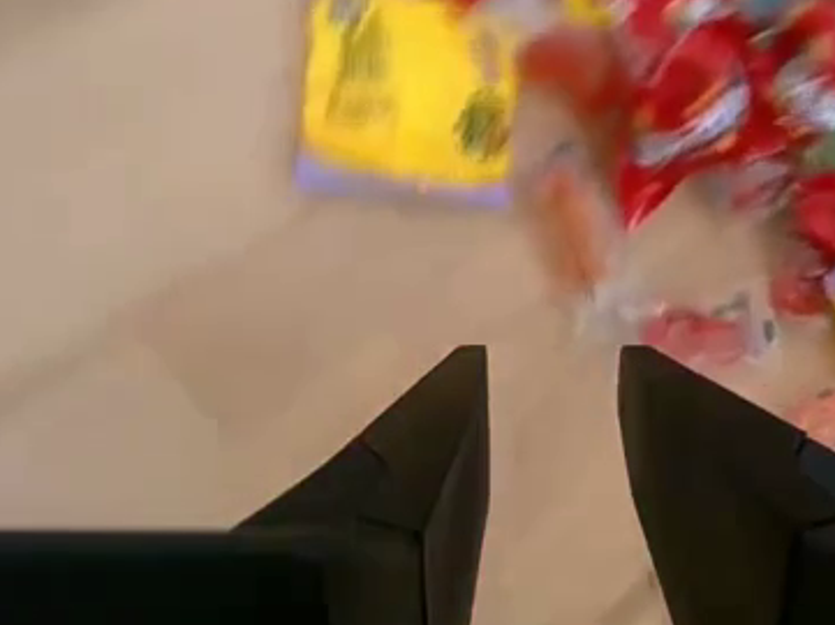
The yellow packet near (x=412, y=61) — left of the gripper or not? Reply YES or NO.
YES
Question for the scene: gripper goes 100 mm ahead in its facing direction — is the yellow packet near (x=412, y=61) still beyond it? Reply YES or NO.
YES
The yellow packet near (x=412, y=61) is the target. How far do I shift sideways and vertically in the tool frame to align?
left: 35 mm and up: 28 mm
